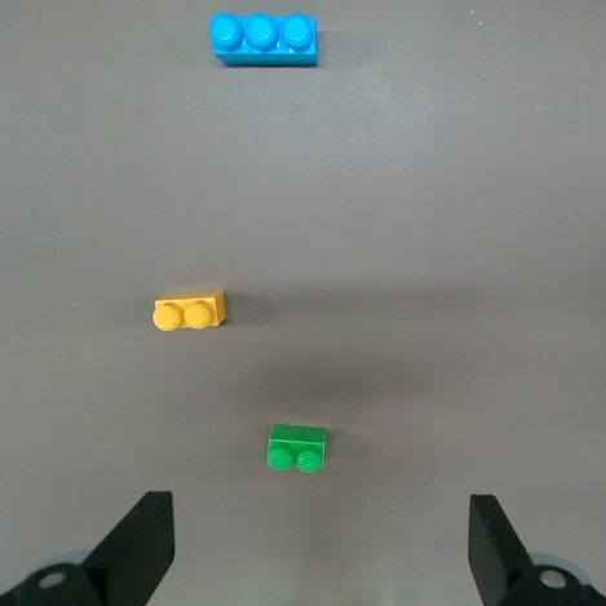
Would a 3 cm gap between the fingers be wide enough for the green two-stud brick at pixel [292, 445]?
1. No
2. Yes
1
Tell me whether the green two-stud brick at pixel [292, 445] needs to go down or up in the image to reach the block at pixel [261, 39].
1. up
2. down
1
